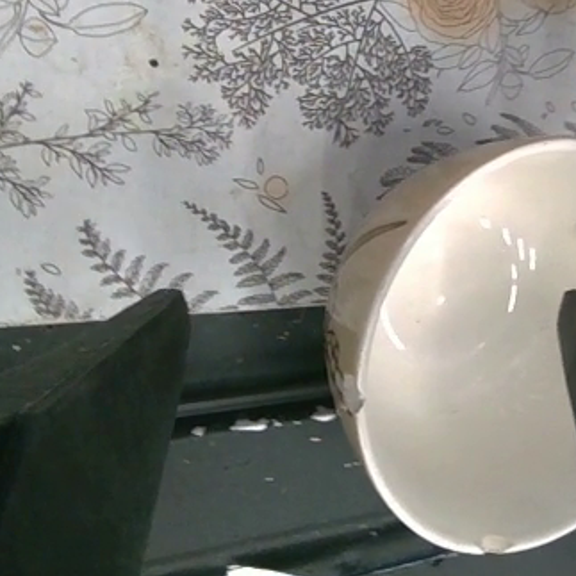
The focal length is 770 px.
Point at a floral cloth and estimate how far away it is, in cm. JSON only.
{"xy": [72, 15], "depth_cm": 20.4}
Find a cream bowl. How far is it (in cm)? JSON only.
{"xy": [471, 250], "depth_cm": 25.7}
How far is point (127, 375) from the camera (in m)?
0.113
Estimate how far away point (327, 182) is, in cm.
24.4
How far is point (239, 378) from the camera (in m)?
0.243
